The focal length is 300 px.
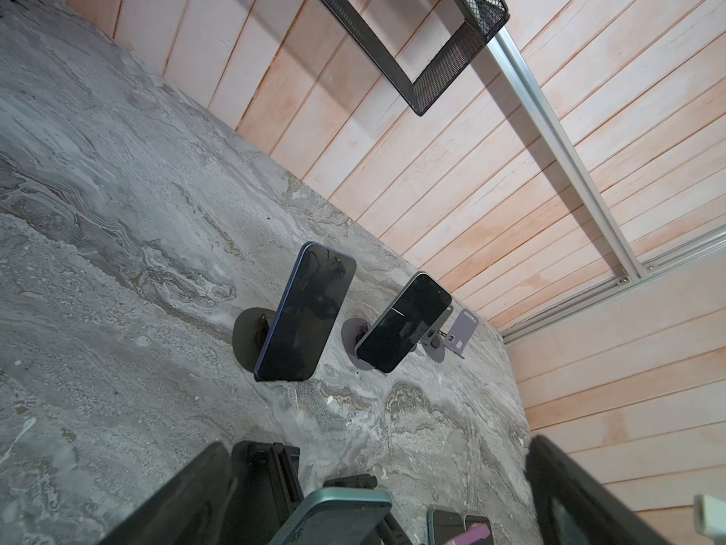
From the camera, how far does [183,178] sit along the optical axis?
411 millimetres

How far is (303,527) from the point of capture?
0.621 feet

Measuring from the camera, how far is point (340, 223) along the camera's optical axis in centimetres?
59.9

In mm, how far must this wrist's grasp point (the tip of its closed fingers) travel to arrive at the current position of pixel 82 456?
262

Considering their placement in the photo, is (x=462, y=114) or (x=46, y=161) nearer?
(x=46, y=161)

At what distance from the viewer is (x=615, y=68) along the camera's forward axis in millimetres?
462

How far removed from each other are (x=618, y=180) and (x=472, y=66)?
1.223 feet

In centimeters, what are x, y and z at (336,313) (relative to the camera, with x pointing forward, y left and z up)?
(34.2, 2.9, -4.3)

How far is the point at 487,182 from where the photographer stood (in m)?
0.604

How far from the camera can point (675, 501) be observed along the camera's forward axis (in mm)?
541

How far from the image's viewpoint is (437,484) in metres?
0.441

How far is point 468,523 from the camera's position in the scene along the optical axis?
431 millimetres

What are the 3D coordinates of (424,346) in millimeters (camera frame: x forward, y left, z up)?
(591, -122, -137)

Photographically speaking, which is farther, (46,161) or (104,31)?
(104,31)

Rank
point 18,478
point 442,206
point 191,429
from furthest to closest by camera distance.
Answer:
point 442,206
point 191,429
point 18,478

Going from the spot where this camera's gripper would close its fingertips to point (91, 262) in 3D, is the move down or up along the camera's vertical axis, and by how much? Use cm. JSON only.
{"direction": "up", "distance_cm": 6.1}

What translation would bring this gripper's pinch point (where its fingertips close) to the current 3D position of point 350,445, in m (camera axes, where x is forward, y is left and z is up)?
(0.286, 0.020, -0.150)

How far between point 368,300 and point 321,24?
396 millimetres

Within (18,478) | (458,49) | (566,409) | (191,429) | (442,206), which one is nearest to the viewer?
(18,478)

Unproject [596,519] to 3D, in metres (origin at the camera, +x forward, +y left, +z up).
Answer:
(0.060, -0.049, -0.048)

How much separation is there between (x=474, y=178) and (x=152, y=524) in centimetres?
63.8

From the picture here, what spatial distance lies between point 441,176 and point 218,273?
43.5cm

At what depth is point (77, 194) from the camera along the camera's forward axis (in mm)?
319

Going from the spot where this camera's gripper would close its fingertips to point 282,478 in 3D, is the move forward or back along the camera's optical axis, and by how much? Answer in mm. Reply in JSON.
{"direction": "forward", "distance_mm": 172}

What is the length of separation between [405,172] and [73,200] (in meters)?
0.474

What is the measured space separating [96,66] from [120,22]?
0.273ft

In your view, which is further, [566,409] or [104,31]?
[566,409]
